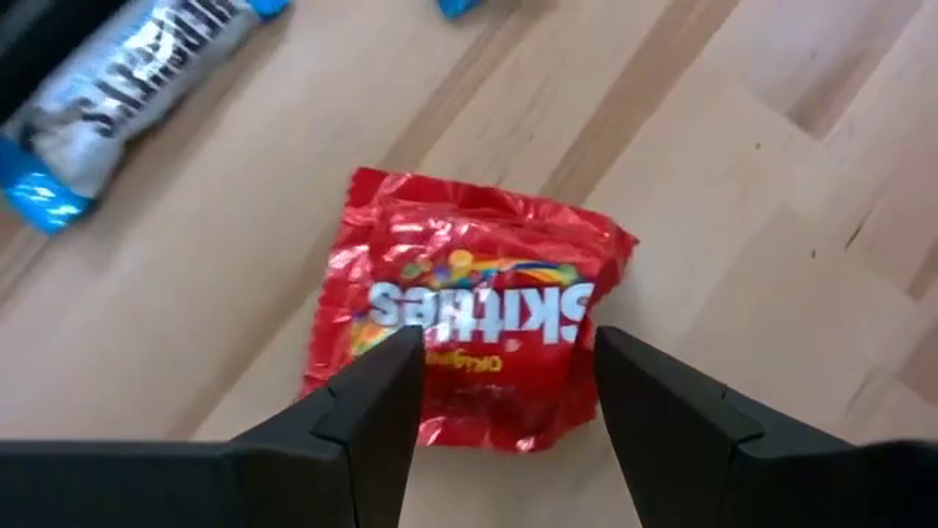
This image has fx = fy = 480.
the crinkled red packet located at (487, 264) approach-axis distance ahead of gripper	0.009m
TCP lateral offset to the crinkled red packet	0.007m to the left
